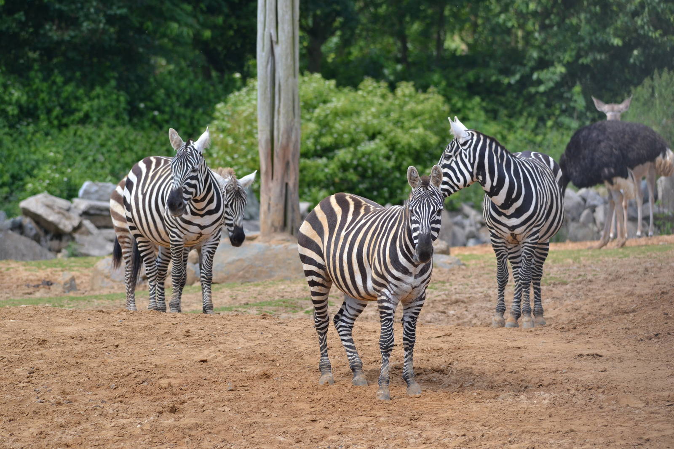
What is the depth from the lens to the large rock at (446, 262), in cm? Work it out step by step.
Edges: (433, 260), (463, 264)
Real size parallel to the image plane ≈ 28.4 cm
Size in the image = √((463 - 433)² + (264 - 260)²) = 30 px
Focal length ≈ 6980 px
Depth = focal length · real size / size in the image = 6980 · 28.4 / 30 = 6607.7 cm
